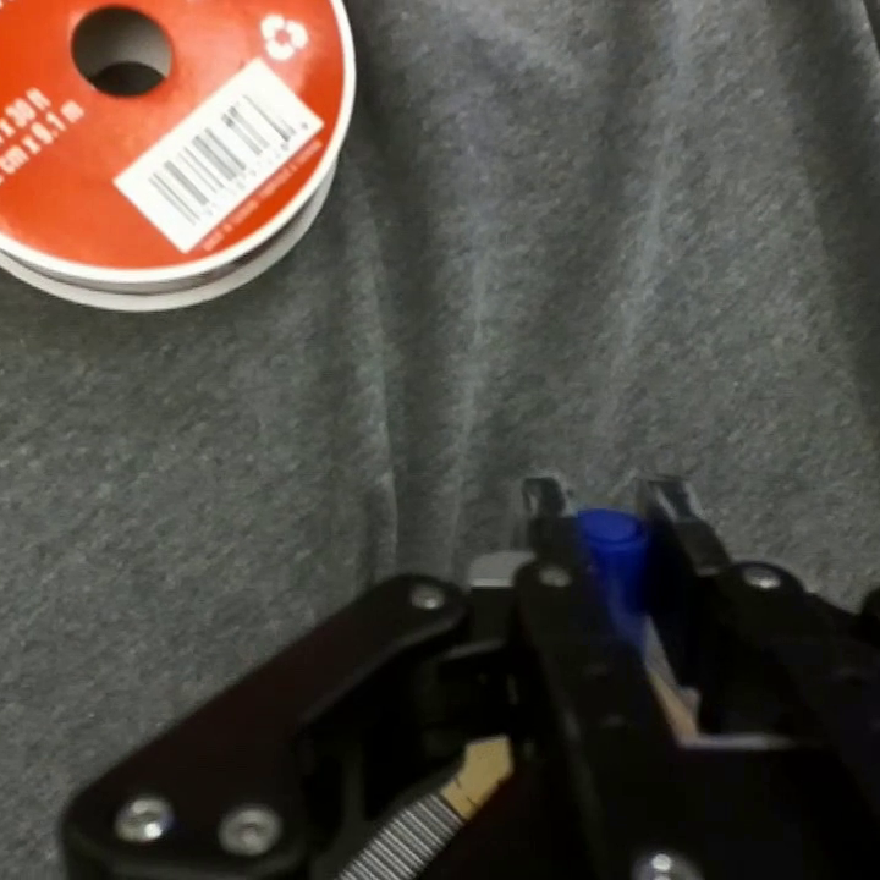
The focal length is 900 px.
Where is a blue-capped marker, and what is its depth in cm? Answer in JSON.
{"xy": [611, 529], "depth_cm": 15.7}
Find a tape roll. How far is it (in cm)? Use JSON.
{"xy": [116, 132], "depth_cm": 18.9}
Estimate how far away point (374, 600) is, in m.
0.119
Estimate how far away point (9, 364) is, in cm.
20.2
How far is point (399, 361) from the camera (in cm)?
21.9
